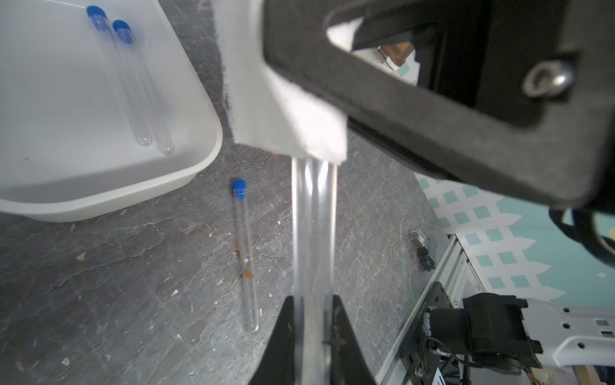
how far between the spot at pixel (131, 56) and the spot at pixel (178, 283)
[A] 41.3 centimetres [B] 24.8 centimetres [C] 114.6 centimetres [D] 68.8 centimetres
B
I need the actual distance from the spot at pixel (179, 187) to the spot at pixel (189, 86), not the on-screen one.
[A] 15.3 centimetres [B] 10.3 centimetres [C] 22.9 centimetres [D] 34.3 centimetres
B
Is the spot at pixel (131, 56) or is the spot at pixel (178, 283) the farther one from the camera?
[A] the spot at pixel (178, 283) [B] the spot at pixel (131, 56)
B
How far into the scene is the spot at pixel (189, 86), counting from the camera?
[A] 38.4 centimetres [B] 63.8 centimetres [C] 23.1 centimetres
C
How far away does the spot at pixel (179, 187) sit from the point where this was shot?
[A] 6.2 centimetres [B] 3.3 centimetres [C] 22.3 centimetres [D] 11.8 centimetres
C
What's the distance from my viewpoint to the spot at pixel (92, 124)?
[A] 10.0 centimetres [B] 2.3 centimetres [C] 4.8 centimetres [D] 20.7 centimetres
D
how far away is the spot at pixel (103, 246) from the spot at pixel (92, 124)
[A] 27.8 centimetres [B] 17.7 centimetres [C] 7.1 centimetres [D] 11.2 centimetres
D
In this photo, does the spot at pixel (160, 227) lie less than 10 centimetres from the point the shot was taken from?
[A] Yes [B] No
B
